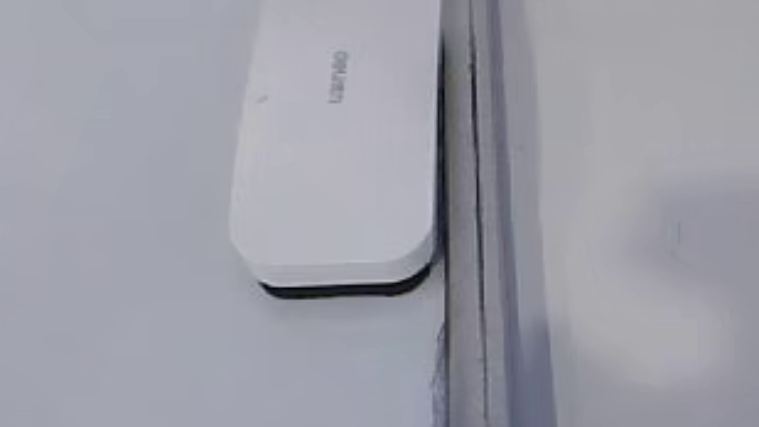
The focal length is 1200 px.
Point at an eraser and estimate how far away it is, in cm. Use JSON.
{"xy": [342, 158], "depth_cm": 36.7}
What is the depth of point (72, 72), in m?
0.431
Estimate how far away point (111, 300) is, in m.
0.368
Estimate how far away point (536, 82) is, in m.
0.411
